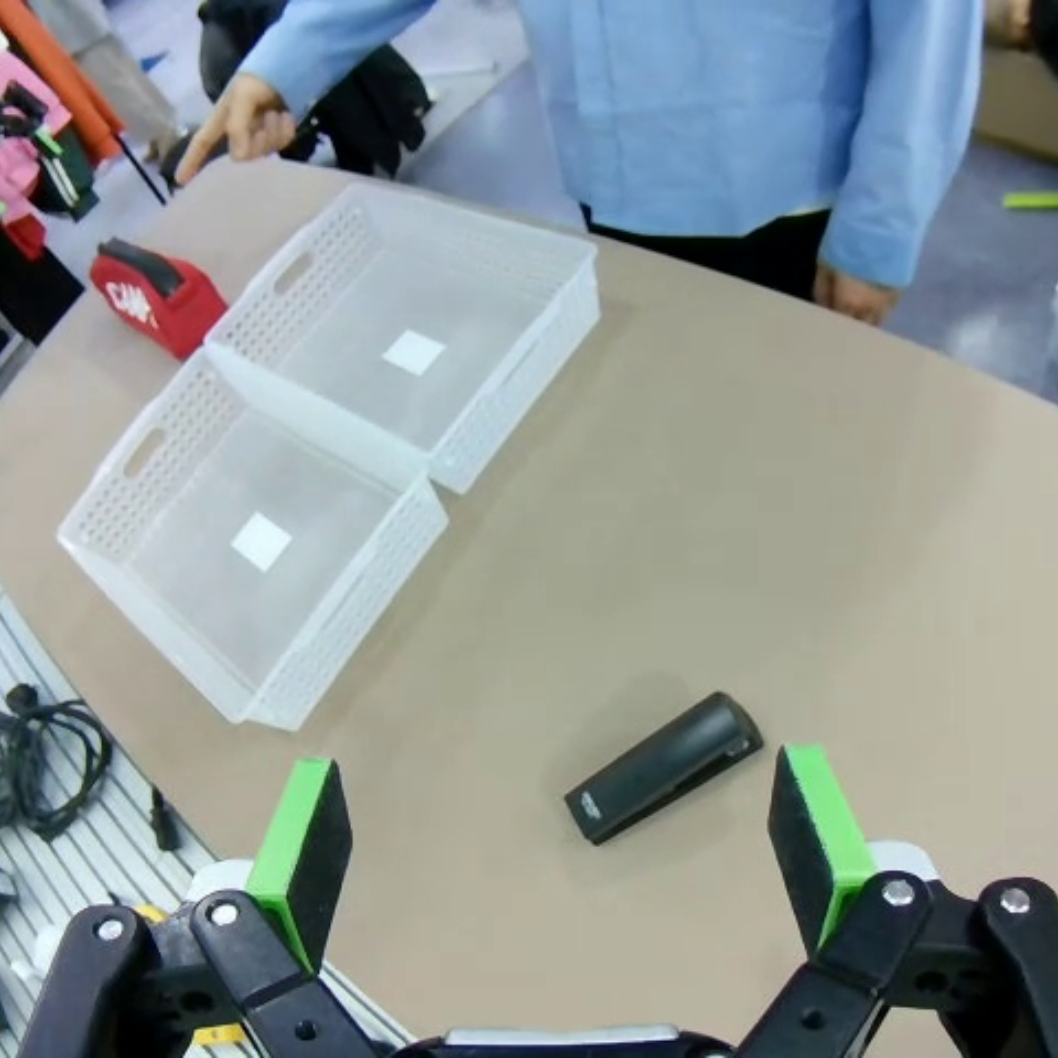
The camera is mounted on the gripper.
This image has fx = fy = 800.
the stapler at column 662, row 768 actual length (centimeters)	11.6
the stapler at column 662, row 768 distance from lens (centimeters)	42.5
